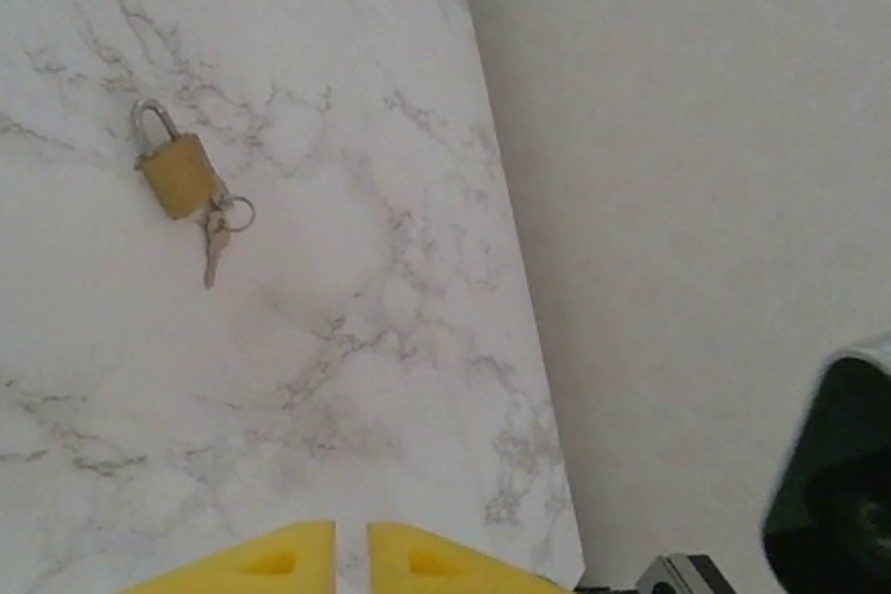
The camera sees the brass padlock at (180,173) at a depth of 11 in.
